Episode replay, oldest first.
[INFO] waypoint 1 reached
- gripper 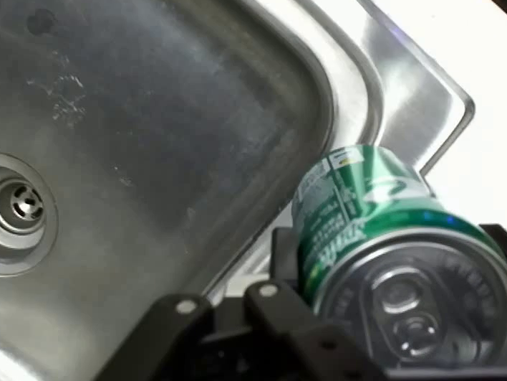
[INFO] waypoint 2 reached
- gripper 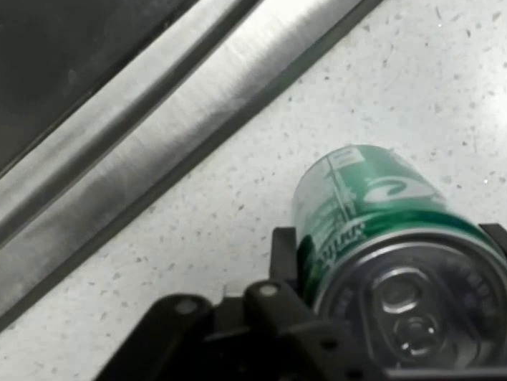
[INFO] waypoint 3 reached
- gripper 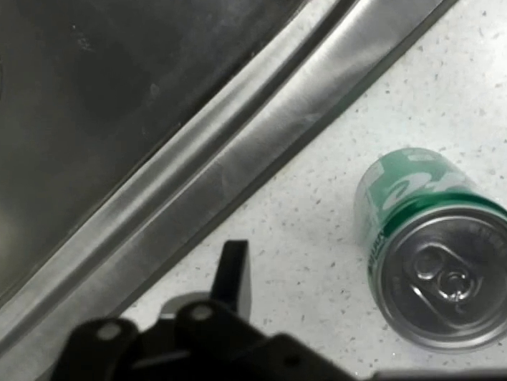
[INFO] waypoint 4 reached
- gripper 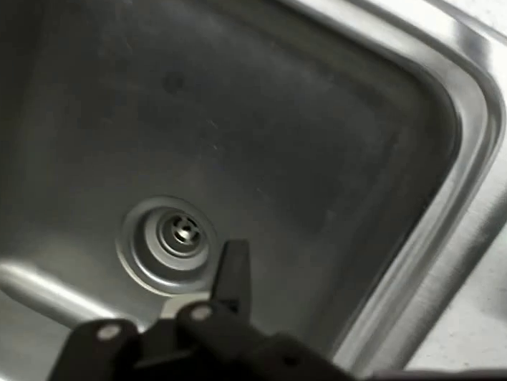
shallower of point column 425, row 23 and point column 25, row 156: point column 425, row 23
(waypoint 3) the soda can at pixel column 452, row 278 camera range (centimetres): 19.3
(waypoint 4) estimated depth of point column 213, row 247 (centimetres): 55.1
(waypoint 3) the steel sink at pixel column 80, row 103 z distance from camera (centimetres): 41.6
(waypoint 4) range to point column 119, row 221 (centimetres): 56.4
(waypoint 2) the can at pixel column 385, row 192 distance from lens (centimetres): 15.9
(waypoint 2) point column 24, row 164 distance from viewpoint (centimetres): 23.7
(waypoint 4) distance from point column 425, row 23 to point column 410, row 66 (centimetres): 3.8
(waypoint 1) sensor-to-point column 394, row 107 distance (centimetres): 28.8
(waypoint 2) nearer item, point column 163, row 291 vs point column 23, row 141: point column 163, row 291
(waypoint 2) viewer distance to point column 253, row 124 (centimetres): 22.9
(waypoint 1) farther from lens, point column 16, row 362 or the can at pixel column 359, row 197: point column 16, row 362
